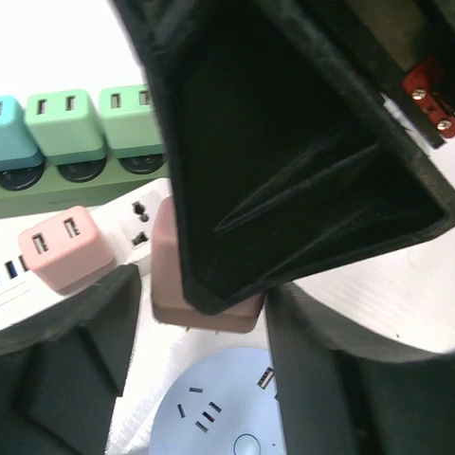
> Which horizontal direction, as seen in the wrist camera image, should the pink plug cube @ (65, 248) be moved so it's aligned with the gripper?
right
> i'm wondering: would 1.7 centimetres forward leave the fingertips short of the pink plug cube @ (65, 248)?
yes
